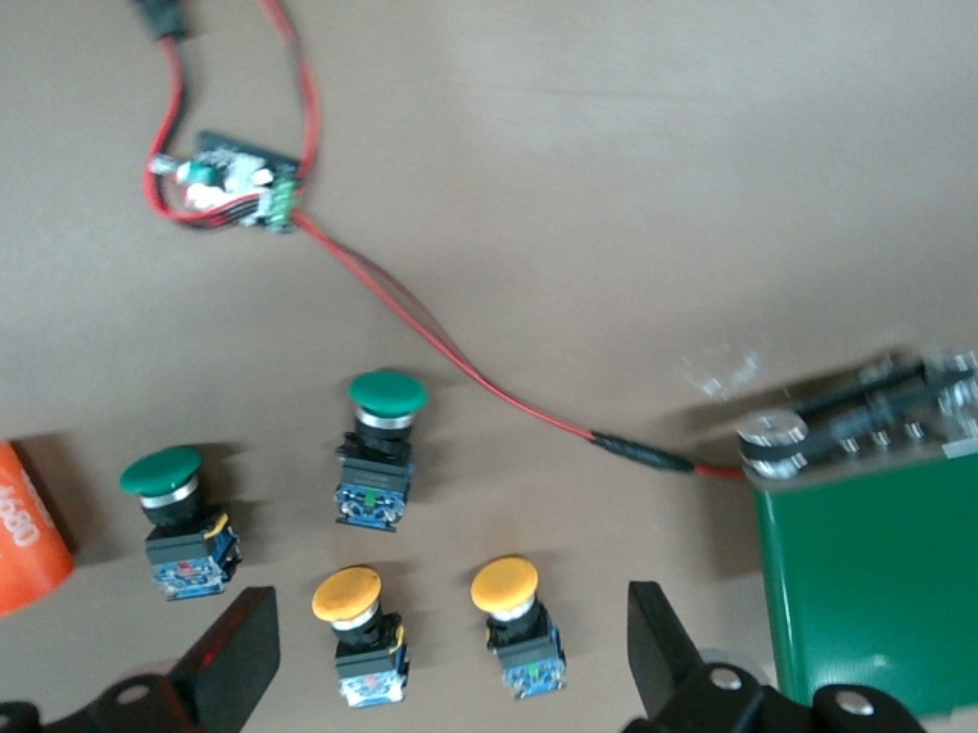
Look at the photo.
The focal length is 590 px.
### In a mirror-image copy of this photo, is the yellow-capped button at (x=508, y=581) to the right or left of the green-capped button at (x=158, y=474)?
left

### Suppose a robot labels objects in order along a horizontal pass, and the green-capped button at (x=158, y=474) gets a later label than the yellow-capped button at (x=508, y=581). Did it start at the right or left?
right

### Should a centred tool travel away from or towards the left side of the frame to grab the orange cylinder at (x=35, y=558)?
towards

